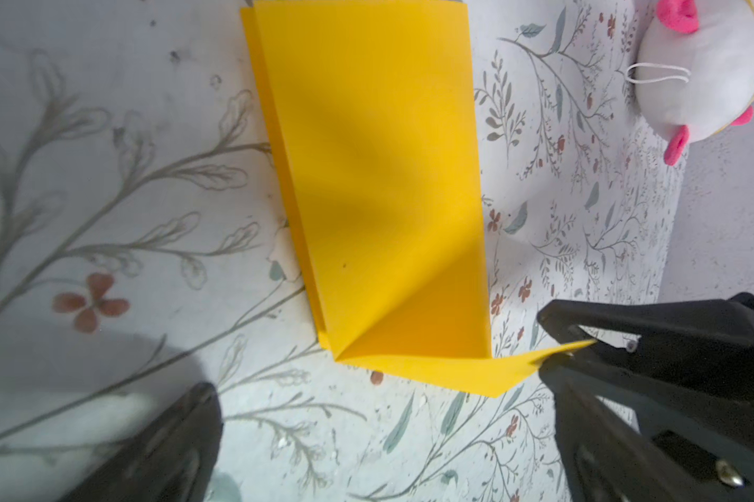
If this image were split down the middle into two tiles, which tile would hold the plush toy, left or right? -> right
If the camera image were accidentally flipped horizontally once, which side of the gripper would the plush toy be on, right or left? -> left
